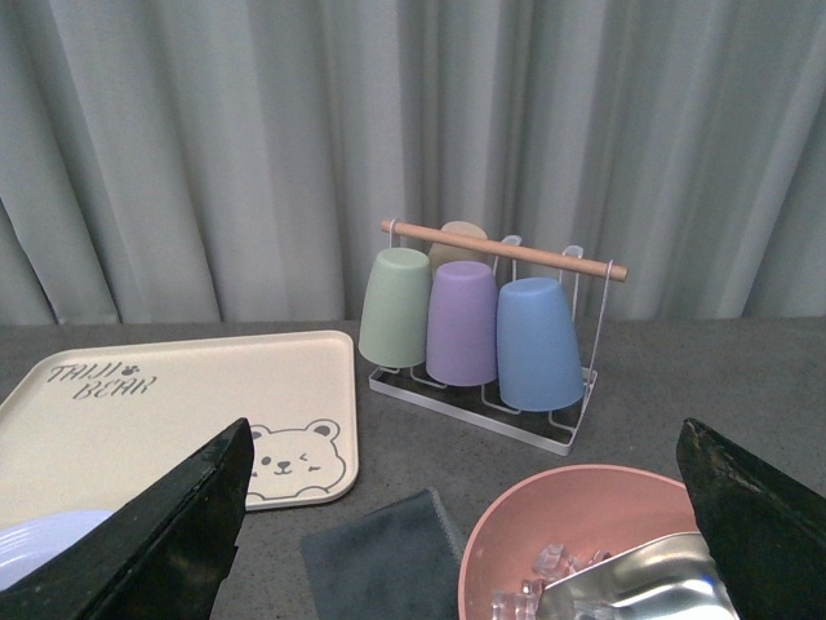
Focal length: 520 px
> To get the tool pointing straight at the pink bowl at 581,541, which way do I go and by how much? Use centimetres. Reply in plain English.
The move is 10.9 cm to the right and 24.7 cm down.
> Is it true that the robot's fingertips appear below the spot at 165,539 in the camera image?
No.
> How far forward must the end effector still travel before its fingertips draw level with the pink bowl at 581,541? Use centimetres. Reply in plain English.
Looks like 15.6 cm.
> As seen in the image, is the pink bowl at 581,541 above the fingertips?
No.
